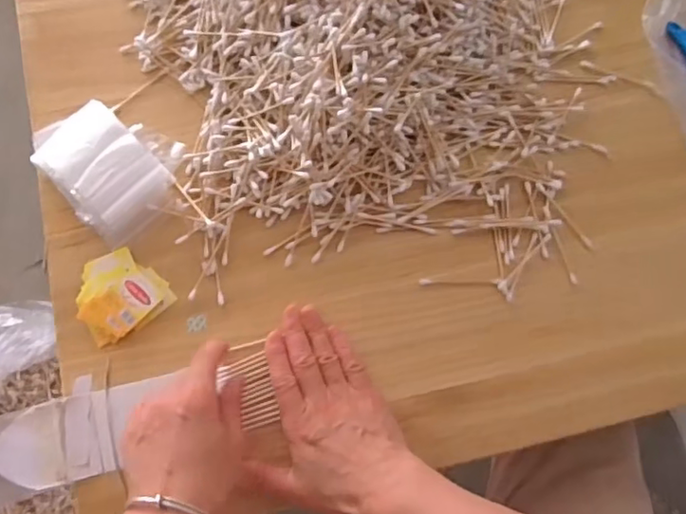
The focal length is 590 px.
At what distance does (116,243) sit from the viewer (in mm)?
478

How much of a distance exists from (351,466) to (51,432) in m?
0.225

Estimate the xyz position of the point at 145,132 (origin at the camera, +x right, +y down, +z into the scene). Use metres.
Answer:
(-0.175, -0.110, 0.513)

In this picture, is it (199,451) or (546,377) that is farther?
(546,377)

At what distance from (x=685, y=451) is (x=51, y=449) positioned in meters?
0.790

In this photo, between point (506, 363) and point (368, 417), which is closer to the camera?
point (368, 417)

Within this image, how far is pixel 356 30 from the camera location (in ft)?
1.581

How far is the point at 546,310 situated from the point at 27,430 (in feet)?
1.349

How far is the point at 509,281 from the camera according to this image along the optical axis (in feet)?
1.604

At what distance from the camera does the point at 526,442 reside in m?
0.466

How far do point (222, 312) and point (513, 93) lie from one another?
0.318 meters

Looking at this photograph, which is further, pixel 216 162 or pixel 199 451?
pixel 216 162

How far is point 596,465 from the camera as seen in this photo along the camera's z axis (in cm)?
49.0

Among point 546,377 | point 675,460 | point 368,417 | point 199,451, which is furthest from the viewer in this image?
point 675,460

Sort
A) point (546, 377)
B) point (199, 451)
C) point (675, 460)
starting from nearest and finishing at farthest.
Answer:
point (199, 451), point (546, 377), point (675, 460)

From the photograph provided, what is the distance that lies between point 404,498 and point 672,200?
33.3 centimetres

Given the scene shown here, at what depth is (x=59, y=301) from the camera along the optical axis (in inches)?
18.29

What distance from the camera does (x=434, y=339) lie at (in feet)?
1.632

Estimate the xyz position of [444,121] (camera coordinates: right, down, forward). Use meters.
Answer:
(0.087, -0.117, 0.522)

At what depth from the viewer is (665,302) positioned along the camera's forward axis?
494 millimetres

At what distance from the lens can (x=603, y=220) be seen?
1.675 ft

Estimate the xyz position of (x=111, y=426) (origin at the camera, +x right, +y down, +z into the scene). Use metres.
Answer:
(-0.177, 0.129, 0.440)

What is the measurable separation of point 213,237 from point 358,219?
0.120 m
